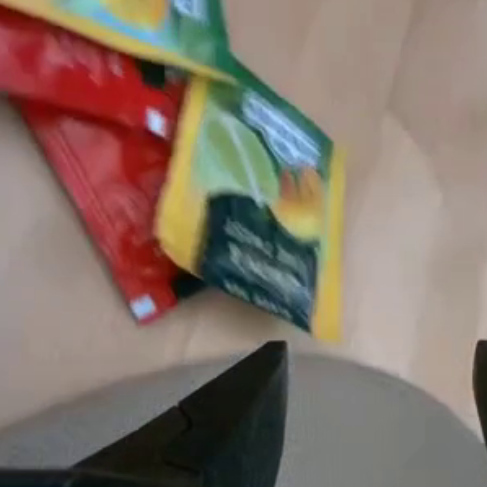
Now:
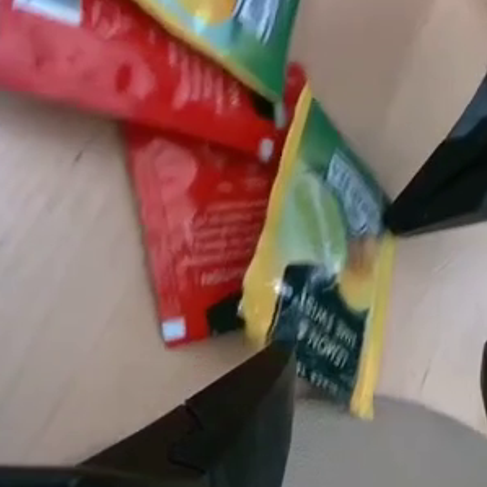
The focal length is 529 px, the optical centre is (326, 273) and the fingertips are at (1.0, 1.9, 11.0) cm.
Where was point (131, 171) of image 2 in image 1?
[42, 148]
